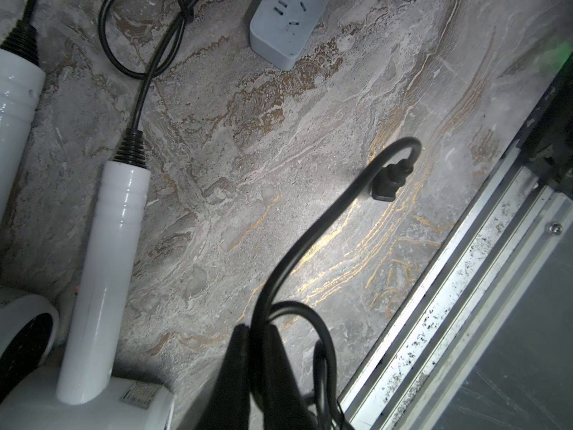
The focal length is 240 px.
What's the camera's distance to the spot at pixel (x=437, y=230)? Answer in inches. 9.6
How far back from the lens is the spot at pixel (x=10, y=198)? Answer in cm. 17.7
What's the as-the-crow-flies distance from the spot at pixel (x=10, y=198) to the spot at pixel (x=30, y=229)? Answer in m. 0.029
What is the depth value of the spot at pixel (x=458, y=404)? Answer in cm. 26.0
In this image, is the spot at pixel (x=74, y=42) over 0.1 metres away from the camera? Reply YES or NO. YES
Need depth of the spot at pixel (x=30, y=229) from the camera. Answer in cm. 18.2
